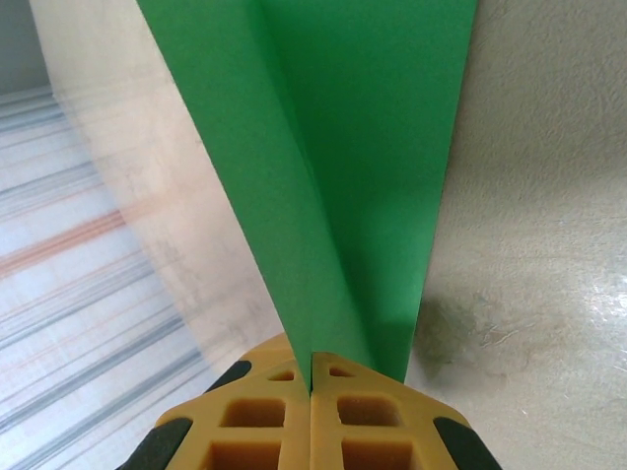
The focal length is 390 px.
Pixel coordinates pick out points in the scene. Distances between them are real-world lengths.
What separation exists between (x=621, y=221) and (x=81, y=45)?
0.466 m

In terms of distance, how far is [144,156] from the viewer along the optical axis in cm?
39.0

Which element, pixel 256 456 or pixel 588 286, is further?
pixel 588 286

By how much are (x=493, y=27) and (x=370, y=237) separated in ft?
0.230

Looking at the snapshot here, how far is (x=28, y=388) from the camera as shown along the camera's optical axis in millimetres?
608

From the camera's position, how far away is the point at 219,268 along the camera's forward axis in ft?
1.192

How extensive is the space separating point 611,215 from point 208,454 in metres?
0.101

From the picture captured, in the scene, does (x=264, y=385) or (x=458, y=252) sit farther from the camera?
(x=458, y=252)

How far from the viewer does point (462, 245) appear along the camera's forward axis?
0.131 metres

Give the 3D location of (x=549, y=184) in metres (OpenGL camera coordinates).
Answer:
(0.061, 0.013, -0.100)

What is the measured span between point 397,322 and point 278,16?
0.111 m

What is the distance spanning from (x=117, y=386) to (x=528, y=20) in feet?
2.482

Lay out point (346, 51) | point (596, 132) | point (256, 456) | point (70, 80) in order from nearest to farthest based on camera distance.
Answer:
point (256, 456)
point (596, 132)
point (346, 51)
point (70, 80)

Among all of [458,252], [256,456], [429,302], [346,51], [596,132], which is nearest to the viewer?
[256,456]

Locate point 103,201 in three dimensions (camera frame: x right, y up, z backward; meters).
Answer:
(-0.383, 0.061, -0.701)

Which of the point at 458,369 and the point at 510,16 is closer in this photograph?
the point at 510,16

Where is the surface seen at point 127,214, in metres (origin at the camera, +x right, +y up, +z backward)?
(-0.308, 0.034, -0.639)

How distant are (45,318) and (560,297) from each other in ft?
2.433

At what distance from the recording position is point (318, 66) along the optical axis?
0.117m

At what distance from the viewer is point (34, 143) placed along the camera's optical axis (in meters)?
0.671

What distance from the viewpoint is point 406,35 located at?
0.326ft

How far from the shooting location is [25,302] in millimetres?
626

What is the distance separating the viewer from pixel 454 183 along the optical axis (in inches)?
4.81
